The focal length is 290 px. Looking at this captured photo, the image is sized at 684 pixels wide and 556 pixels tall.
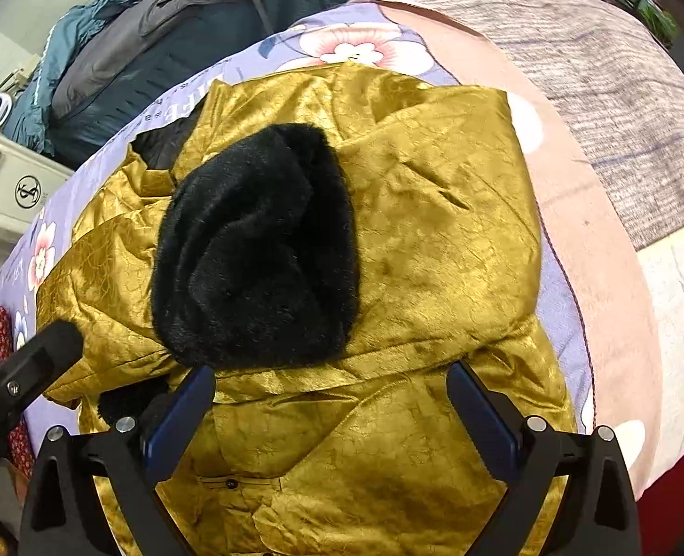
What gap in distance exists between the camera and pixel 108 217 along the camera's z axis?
0.25 meters

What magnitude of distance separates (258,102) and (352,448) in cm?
30.4

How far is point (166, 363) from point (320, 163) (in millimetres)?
179

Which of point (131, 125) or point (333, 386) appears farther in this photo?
point (131, 125)

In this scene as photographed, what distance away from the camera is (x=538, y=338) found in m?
0.17

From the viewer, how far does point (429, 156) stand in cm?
17.1

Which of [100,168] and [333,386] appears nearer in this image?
[333,386]

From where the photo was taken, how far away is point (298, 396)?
191 millimetres

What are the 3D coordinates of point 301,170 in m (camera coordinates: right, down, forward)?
(-0.024, -0.063, 0.161)

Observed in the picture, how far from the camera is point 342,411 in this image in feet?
0.62

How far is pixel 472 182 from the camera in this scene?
6.27 inches

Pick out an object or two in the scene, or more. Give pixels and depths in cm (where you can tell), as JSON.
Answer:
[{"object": "lavender cloth", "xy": [368, 46], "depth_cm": 24.5}, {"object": "jacket", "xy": [424, 239], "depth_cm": 16.7}, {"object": "cream-coloured appliance", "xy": [6, 187]}]

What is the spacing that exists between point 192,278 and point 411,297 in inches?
4.74

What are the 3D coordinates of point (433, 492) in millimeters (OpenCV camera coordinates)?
(70, 158, 163)

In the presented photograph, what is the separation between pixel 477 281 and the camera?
0.487ft

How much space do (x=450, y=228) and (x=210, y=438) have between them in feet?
0.79

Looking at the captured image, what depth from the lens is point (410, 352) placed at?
0.529 feet

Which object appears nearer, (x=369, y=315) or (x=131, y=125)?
(x=369, y=315)
